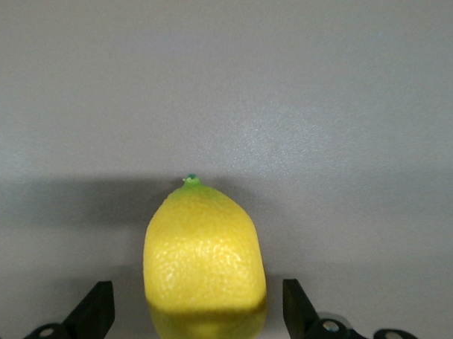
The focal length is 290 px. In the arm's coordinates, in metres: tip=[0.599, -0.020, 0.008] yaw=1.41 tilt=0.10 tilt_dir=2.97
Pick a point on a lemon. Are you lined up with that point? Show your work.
Lemon: at (205, 272)
Spot straight below the gripper: (198, 284)
Offset right in the image ≈ 0.006 m
Offset up in the image ≈ 0.022 m
Image right, in the arm's axes = (cos(yaw), sin(yaw)) = (cos(1.41), sin(1.41)) = (0.160, 0.987)
Image up, in the arm's axes = (-sin(yaw), cos(yaw)) = (-0.987, 0.160)
Move = offset right × image right + offset up × image up = 0.006 × (0.160, 0.987) + 0.022 × (-0.987, 0.160) = (-0.021, 0.009) m
New position = tip + move = (0.599, -0.020) + (-0.021, 0.009) = (0.578, -0.011) m
Length of the move = √((-0.021)² + 0.009²) = 0.023 m
Lined up (within 0.02 m)? 0.023 ≥ 0.02, so no
